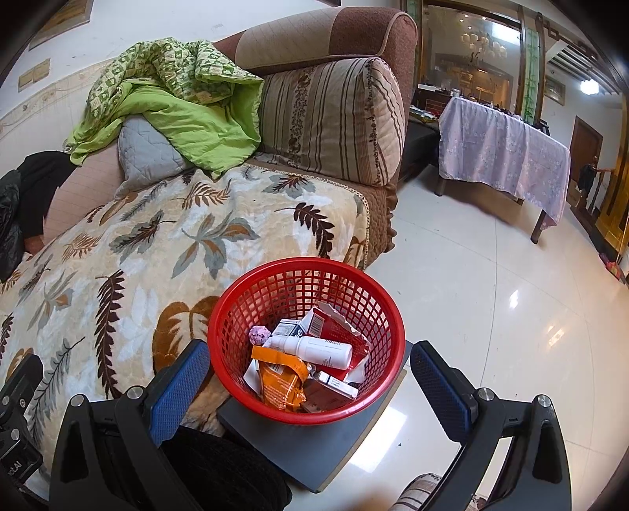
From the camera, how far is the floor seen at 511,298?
82.3cm
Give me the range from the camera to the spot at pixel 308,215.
43.0cm
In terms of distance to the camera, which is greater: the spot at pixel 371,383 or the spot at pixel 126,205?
the spot at pixel 126,205
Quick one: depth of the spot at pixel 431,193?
157.3cm
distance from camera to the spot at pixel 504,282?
89.7cm
